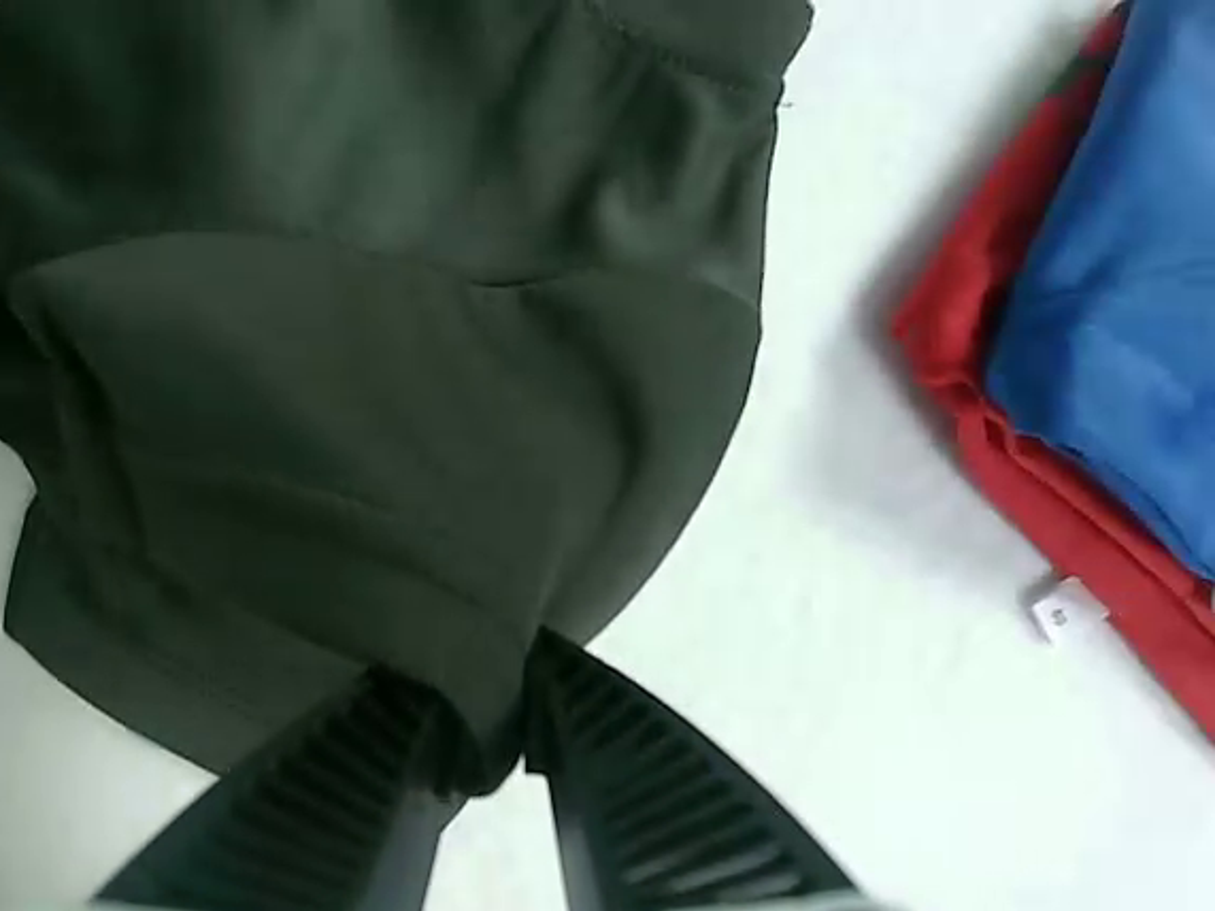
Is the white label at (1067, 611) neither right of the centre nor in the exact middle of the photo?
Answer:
No.
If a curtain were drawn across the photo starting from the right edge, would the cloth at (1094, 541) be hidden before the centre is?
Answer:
Yes.
